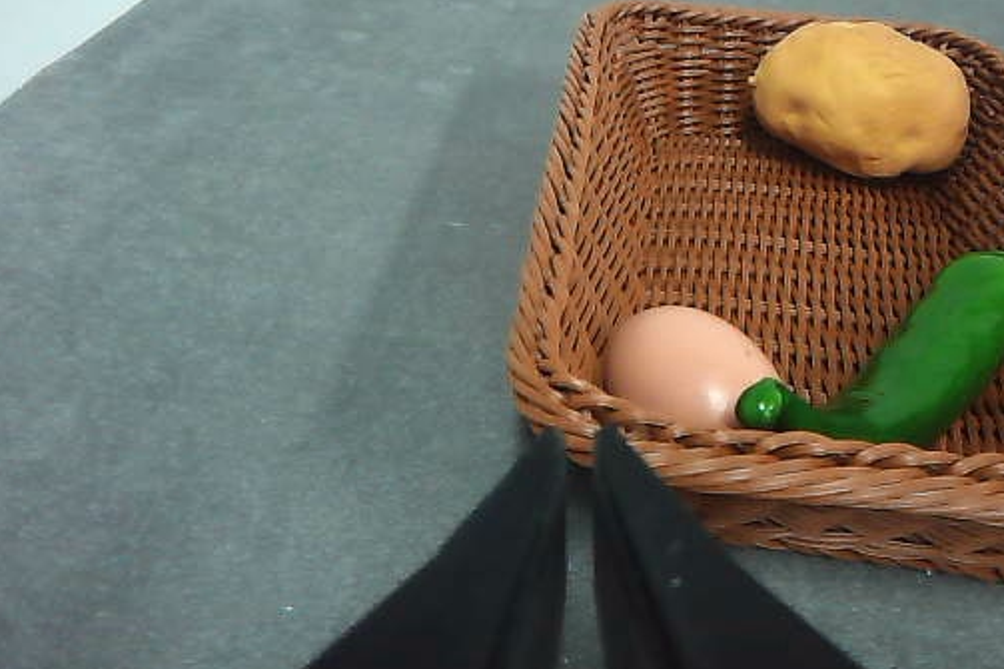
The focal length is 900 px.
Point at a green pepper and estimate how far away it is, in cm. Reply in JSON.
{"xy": [925, 356], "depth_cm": 27.1}
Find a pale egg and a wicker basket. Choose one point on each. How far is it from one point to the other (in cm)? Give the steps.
Pale egg: at (685, 366), depth ≈ 24.8 cm
Wicker basket: at (625, 156), depth ≈ 37.1 cm
Gap across the image ≈ 6.9 cm
Depth gap = 37.1 - 24.8 = 12.3 cm
Straight-line distance = sqrt(gap across the image^2 + depth gap^2) = sqrt(6.9^2 + 12.3^2) = 14.1 cm
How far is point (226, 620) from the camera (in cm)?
22.1
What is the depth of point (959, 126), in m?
0.38
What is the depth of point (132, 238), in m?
0.35
